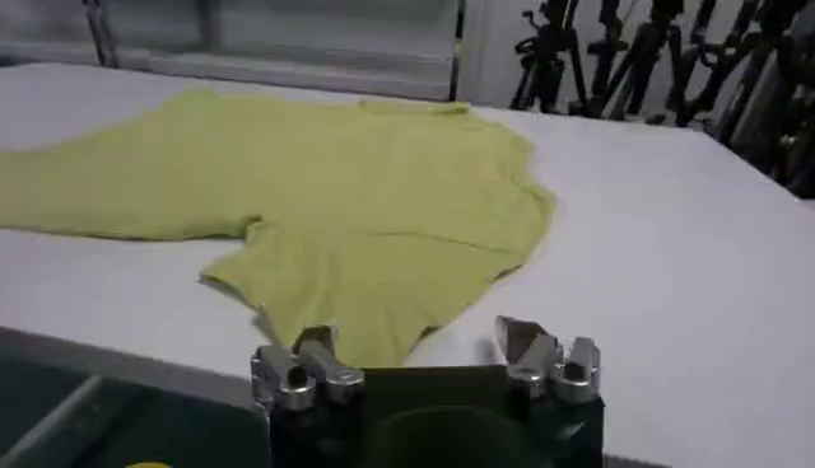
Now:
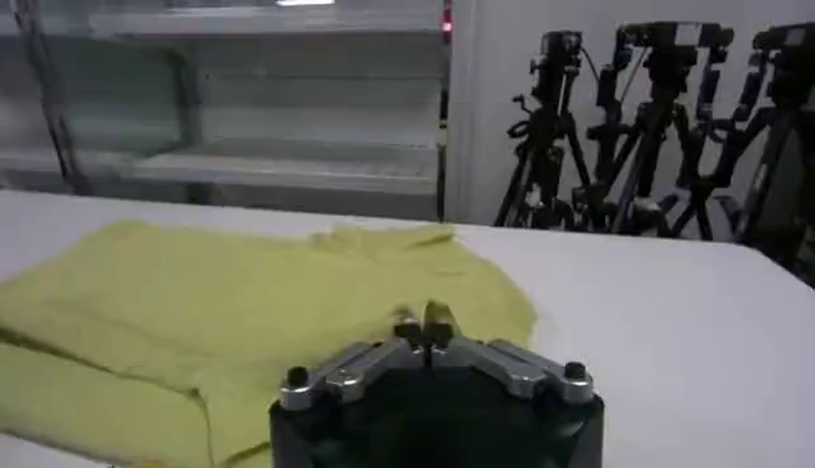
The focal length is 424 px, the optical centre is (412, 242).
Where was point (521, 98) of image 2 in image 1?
[530, 13]
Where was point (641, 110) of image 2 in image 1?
[639, 29]
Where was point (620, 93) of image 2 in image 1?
[622, 13]
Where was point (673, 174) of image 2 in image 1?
[662, 95]
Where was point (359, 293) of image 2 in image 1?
[400, 136]
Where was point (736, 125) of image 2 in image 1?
[726, 50]
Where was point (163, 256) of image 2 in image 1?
[241, 111]
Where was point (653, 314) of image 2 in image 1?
[614, 158]
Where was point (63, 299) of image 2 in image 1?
[180, 129]
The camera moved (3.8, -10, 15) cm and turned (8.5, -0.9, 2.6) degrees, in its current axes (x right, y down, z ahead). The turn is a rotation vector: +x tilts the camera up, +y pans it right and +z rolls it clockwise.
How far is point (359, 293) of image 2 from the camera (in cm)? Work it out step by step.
Same point in image 1: (400, 136)
Lens distortion: small
With the camera's turn undone = (400, 136) rotated by (-8.5, 0.9, -2.6) degrees = (404, 201)
Parallax in y = 201 - 293 = -92 px
Pixels from centre = 201 - 242 = -41 px
Depth = (focal length * move down - pixels from centre * move ahead) / parallax = (424 * (-10) - (-41) * 15) / (-92) = (-4240 - (-615)) / (-92) = -3625 / (-92) = 39.4 cm
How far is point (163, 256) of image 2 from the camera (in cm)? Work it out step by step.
Same point in image 1: (241, 111)
Lens distortion: small
With the camera's turn undone = (241, 111) rotated by (-8.5, 0.9, -2.6) degrees = (250, 185)
Parallax in x = 250 - 163 = 87 px
Pixels from centre = 250 - 412 = -162 px
Depth = (focal length * move right - pixels from centre * move ahead) / parallax = (424 * 3.8 - (-162) * 15) / 87 = (1611.2 - (-2430)) / 87 = 4041.2 / 87 = 46.5 cm
